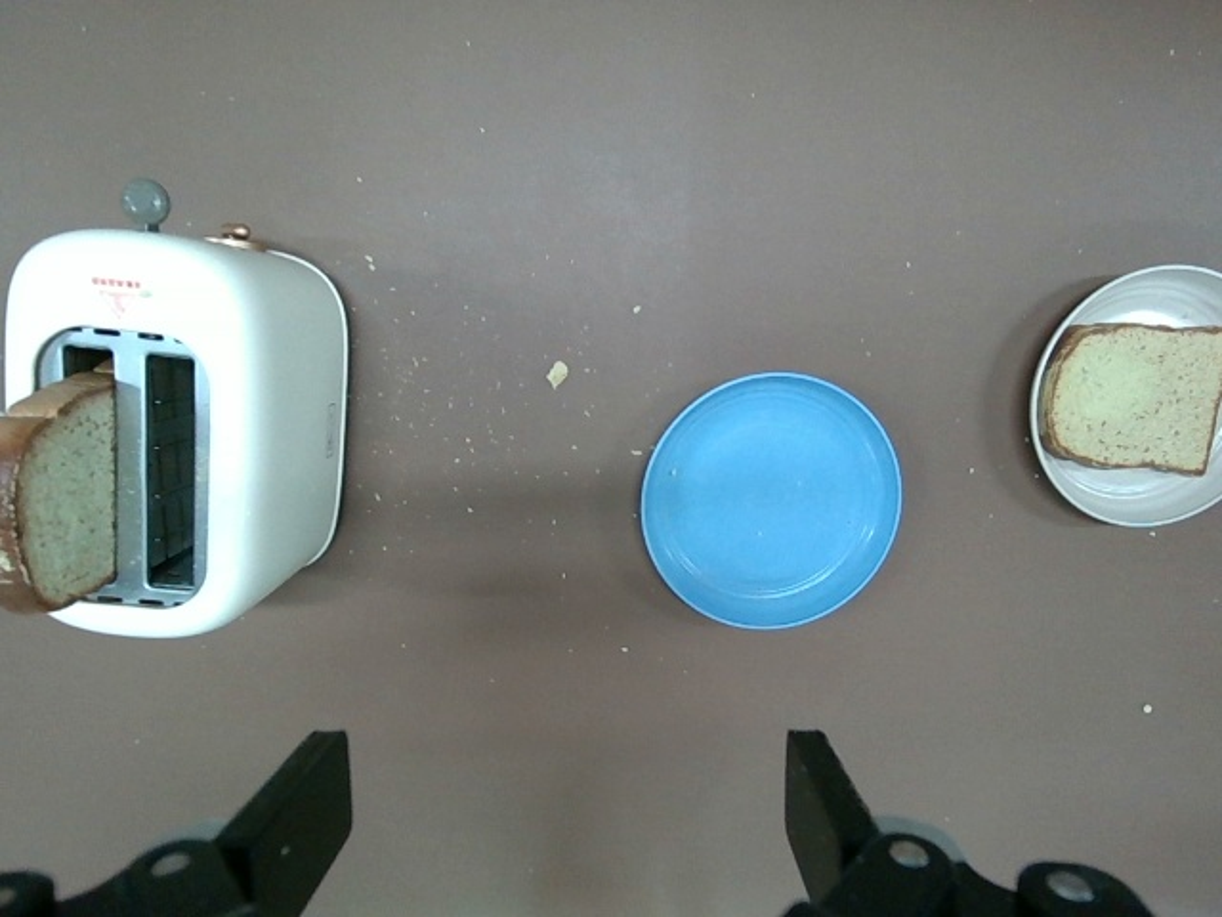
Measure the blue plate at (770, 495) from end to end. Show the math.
Real span ≈ 19.7 cm
Opposite edges: (642, 500), (900, 500)
Apparent span = 900 − 642 = 258 px
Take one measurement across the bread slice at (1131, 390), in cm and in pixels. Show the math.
Real span ≈ 10.7 cm
Opposite edges: (1128, 466), (1134, 325)
Apparent span = √((1134 − 1128)² + (466 − 325)²) = 141 px
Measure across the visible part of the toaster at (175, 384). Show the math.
Real span ≈ 21.5 cm
Opposite edges: (175, 237), (175, 635)
Apparent span = 635 − 237 = 398 px
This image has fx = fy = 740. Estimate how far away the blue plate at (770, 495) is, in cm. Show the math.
Depth = focal length × real span ÷ apparent span = 740 × 19.7 ÷ 258 = 56.5 cm
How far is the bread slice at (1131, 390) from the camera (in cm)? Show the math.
Depth = focal length × real span ÷ apparent span = 740 × 10.7 ÷ 141 = 56.2 cm
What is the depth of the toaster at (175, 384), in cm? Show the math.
Depth = focal length × real span ÷ apparent span = 740 × 21.5 ÷ 398 = 40.0 cm
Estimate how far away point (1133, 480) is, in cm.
58.0
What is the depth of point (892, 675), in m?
0.613
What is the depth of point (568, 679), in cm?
59.9
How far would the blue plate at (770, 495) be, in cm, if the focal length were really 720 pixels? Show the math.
Depth = focal length × real span ÷ apparent span = 720 × 19.7 ÷ 258 = 55.0 cm
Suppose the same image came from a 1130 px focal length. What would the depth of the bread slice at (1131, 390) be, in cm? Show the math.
Depth = focal length × real span ÷ apparent span = 1130 × 10.7 ÷ 141 = 85.8 cm
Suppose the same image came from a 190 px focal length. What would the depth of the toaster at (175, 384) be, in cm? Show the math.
Depth = focal length × real span ÷ apparent span = 190 × 21.5 ÷ 398 = 10.3 cm
